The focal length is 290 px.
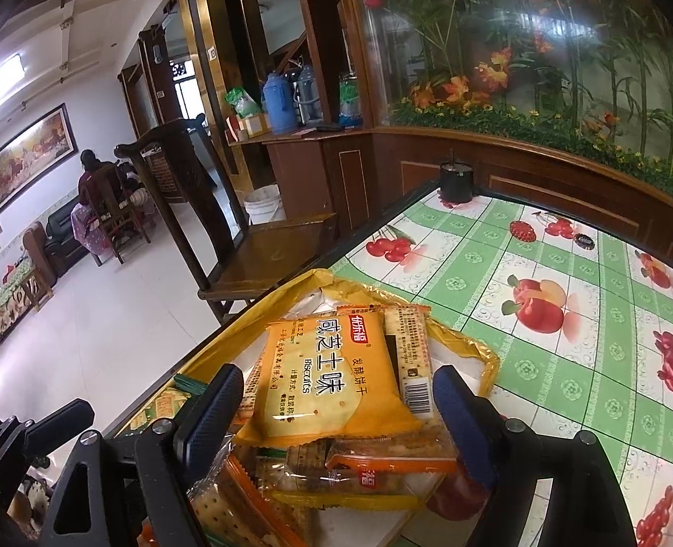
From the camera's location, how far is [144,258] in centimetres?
219.1

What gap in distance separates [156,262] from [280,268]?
185.1cm

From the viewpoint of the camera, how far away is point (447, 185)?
421mm

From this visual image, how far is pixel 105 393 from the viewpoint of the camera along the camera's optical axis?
3.494ft

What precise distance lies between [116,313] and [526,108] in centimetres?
261.8

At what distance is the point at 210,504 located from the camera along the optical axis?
0.098m

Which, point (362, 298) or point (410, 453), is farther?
point (362, 298)

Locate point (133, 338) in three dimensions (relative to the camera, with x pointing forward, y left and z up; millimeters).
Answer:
(1375, 1228, -375)

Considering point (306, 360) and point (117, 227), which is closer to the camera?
point (306, 360)

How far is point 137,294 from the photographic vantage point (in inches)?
68.84

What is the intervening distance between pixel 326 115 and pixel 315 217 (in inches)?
24.18

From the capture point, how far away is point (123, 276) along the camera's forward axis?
2026 millimetres

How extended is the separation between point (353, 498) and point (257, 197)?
6.108 ft

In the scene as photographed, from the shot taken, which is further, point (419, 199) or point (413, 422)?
point (419, 199)

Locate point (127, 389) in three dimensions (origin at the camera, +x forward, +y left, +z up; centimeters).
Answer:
(108.5, 108.0, -57.6)

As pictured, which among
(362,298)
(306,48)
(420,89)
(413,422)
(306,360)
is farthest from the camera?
(306,48)

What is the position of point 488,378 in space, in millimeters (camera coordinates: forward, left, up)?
(158, -99, -67)

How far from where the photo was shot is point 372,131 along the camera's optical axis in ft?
3.776

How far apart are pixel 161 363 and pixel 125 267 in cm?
154.5

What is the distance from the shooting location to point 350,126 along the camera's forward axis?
1.232m

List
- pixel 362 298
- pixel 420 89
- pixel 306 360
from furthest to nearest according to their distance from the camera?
pixel 420 89 → pixel 362 298 → pixel 306 360

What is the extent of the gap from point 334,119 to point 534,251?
123.3 cm

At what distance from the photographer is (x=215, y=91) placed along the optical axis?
150.9cm
